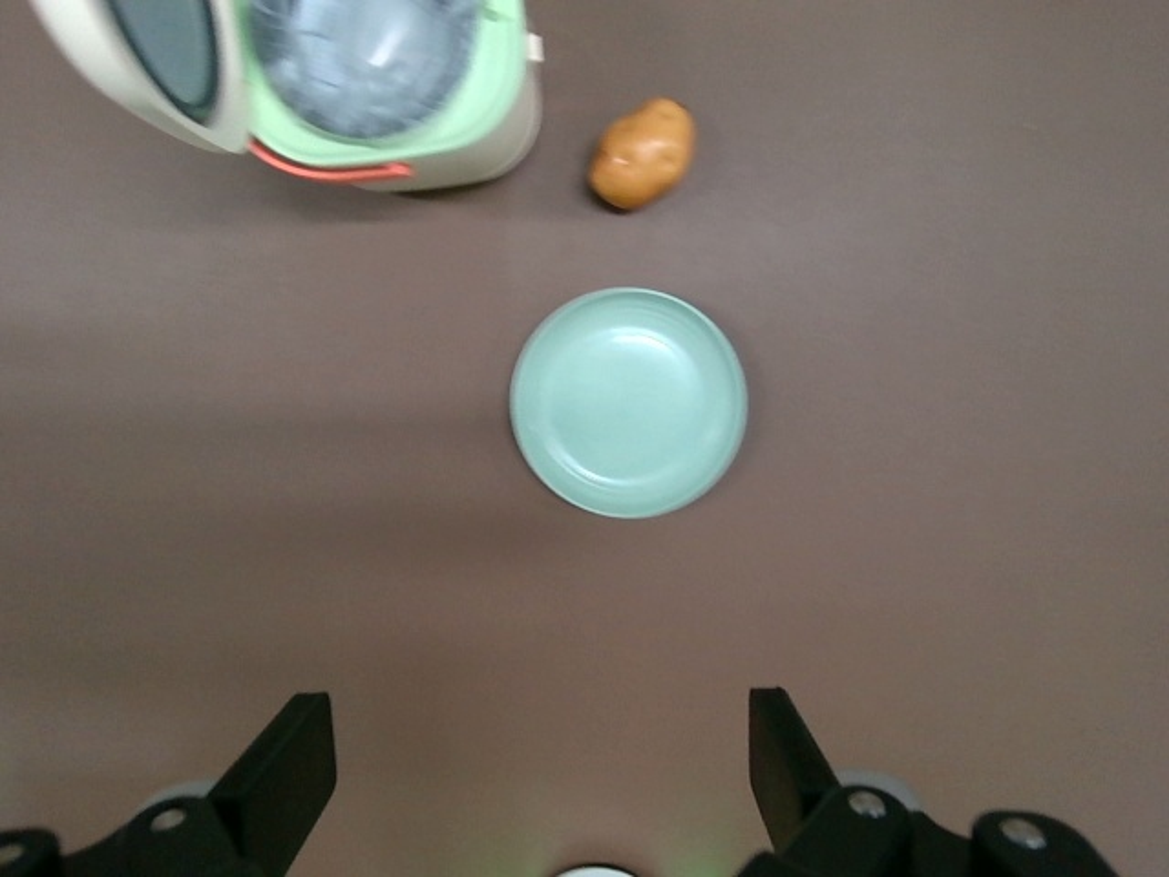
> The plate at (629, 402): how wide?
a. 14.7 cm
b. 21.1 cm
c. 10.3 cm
b. 21.1 cm
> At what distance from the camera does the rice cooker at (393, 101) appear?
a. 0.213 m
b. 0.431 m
b. 0.431 m
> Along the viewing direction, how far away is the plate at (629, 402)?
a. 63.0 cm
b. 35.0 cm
a. 63.0 cm
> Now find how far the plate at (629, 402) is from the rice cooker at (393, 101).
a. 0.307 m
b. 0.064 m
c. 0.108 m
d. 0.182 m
a. 0.307 m
